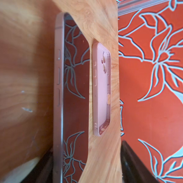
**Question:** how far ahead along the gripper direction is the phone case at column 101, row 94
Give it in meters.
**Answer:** 0.107 m

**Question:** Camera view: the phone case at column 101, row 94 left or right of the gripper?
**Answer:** right

